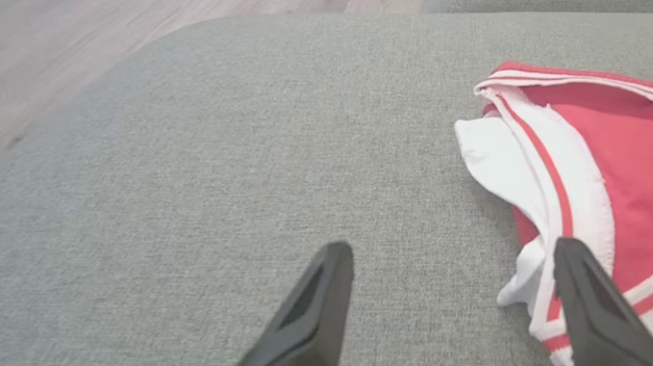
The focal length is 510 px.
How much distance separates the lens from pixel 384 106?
28.1 centimetres

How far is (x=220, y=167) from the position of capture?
0.865 ft

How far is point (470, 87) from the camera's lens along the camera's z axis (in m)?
0.28

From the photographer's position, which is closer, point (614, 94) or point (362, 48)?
point (614, 94)

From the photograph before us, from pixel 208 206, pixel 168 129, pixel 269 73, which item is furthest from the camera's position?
pixel 269 73

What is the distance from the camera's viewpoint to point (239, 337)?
0.608ft

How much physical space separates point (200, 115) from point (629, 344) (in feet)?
0.90

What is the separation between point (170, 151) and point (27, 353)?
4.56 inches

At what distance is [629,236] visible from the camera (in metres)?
0.14

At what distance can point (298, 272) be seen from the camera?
0.20 meters

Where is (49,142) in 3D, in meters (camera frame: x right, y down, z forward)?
(-0.153, -0.022, 0.330)

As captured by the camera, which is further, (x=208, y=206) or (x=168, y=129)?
(x=168, y=129)

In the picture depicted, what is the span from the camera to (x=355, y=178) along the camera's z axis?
23.6 centimetres

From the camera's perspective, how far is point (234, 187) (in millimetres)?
249

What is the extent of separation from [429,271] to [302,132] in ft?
0.38

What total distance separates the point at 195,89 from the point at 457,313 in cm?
23.2

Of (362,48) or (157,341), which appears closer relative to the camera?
(157,341)

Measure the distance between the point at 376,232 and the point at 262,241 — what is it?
46 millimetres

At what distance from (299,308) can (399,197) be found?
13.7cm

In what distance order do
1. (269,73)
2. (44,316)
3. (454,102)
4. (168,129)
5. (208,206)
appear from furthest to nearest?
(269,73) > (168,129) > (454,102) > (208,206) > (44,316)

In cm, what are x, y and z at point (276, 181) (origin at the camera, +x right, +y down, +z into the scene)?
(-2.2, 0.0, 24.6)

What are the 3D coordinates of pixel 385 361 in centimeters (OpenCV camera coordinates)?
(1.9, 5.9, 16.5)

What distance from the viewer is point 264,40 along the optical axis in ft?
1.29
